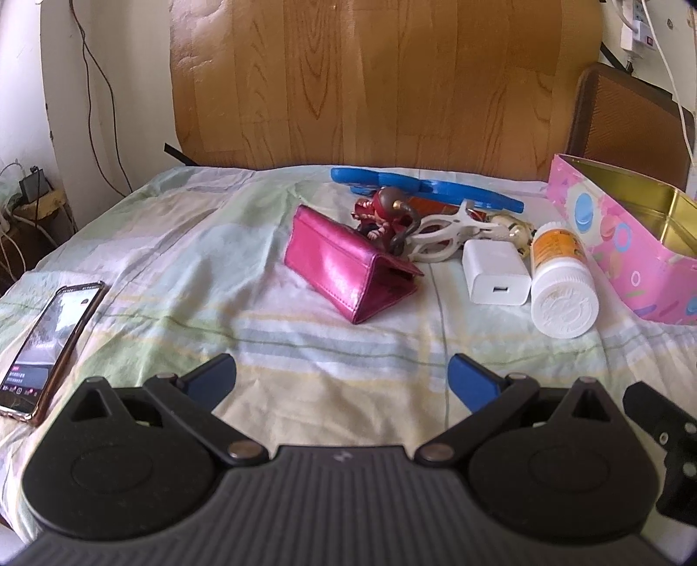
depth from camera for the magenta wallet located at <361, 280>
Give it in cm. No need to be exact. 20
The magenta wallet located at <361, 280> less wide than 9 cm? yes
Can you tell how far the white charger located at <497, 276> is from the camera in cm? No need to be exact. 21
